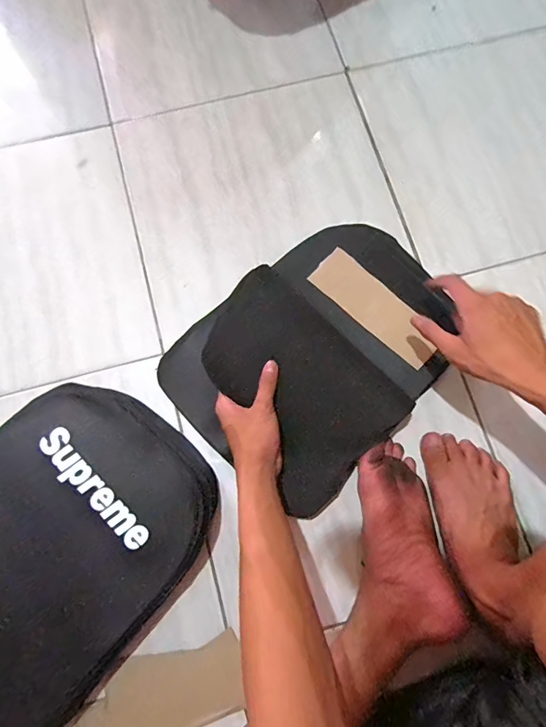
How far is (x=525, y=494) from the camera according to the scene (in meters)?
0.552

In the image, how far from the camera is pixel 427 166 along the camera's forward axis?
2.170 feet

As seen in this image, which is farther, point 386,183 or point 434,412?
point 386,183

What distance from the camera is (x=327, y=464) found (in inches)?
20.80

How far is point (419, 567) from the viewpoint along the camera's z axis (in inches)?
18.74

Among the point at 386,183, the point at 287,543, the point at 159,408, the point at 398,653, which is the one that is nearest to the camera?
the point at 287,543

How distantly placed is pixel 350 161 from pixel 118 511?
1.931ft

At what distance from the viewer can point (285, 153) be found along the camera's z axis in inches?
25.68

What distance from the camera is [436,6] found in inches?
28.57

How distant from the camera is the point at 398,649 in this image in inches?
17.74

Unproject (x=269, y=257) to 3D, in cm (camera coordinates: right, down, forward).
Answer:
(-0.5, -15.6, 61.7)

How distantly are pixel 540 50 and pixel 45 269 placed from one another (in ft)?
2.904

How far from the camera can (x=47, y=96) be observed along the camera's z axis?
66.9 centimetres

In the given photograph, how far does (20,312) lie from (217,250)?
299 millimetres

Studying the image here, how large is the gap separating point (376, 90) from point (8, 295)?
2.128 ft

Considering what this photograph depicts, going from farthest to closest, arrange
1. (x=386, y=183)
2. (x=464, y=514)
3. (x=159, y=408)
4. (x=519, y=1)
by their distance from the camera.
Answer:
(x=519, y=1) > (x=386, y=183) > (x=159, y=408) > (x=464, y=514)

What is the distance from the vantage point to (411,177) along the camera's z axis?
65.1cm

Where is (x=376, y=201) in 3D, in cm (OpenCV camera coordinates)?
(15.8, -24.7, 63.7)

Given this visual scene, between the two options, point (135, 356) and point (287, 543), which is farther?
point (135, 356)

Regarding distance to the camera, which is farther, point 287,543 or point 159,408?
point 159,408

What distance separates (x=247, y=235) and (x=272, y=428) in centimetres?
30.7

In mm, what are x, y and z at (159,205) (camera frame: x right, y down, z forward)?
(-170, -237, 630)

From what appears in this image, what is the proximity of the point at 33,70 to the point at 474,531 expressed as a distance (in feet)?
3.068
